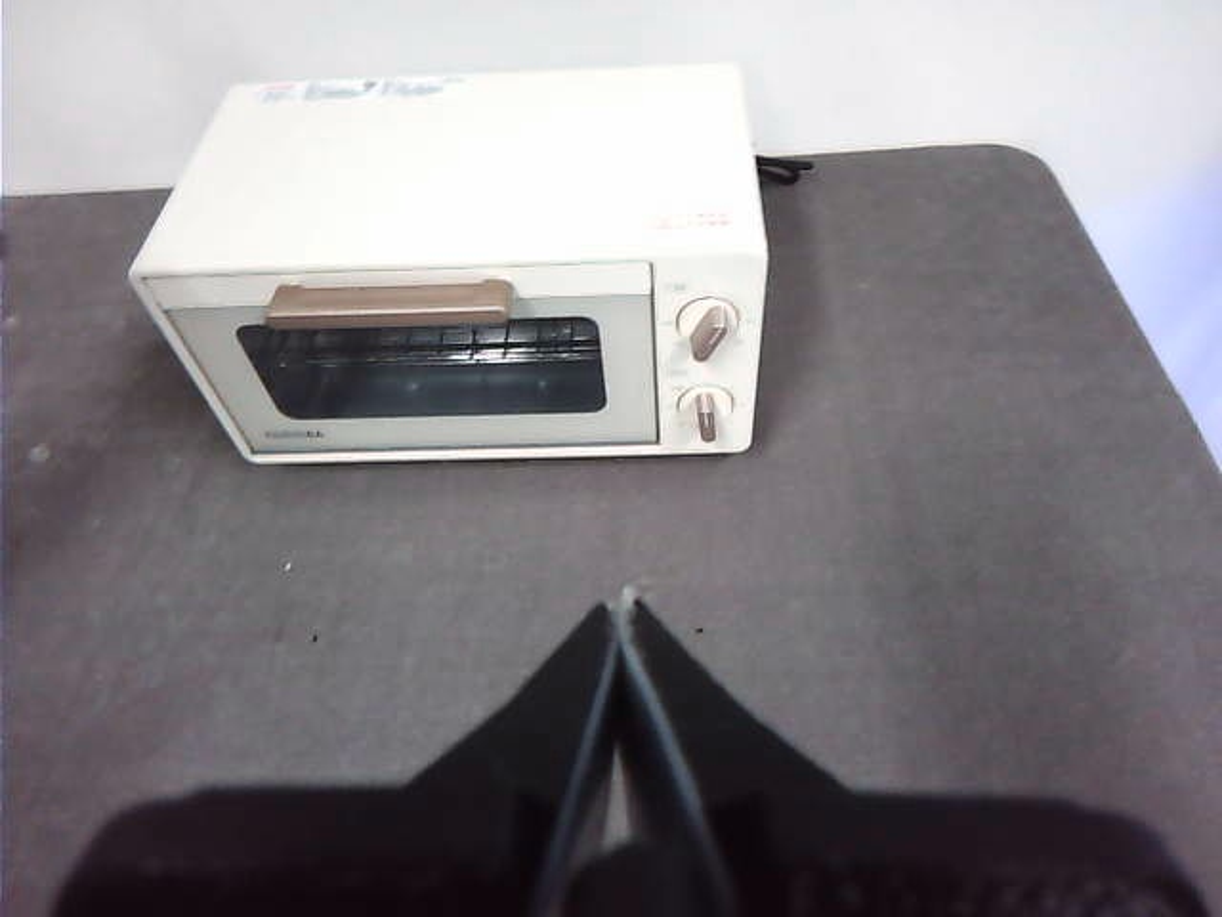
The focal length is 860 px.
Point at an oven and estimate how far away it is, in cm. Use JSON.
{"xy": [480, 153], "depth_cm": 53.8}
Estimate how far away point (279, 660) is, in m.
0.548
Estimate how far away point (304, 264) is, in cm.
47.7
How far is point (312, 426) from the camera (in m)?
0.589
